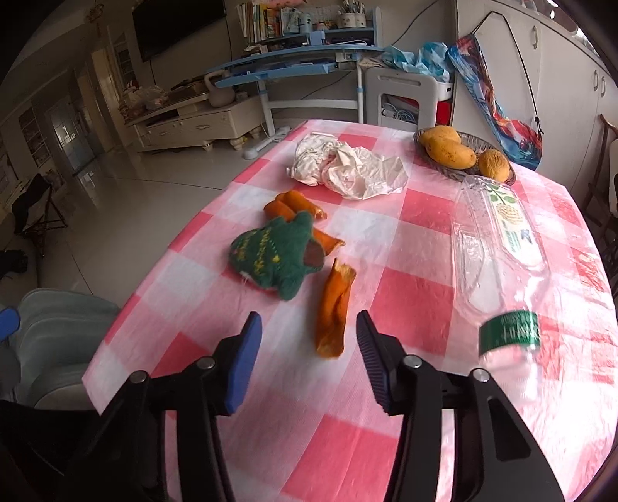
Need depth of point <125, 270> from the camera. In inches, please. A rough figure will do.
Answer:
33 inches.
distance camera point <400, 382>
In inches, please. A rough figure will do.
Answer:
3 inches.
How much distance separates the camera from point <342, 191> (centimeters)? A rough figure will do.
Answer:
21 centimeters.
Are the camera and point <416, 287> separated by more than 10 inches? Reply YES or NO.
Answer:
NO.
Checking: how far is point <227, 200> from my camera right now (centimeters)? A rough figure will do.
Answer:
24 centimeters.
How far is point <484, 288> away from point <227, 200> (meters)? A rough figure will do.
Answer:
0.24 meters.
